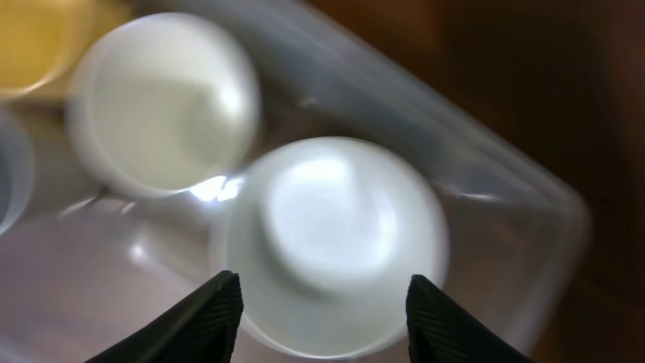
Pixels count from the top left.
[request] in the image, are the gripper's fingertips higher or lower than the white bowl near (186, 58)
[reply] Lower
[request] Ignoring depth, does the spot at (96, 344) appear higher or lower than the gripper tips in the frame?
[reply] Lower
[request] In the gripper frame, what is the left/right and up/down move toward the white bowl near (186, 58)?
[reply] 6.0 cm to the left; 6.0 cm up
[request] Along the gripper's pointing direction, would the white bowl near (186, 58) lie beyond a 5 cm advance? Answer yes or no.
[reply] Yes
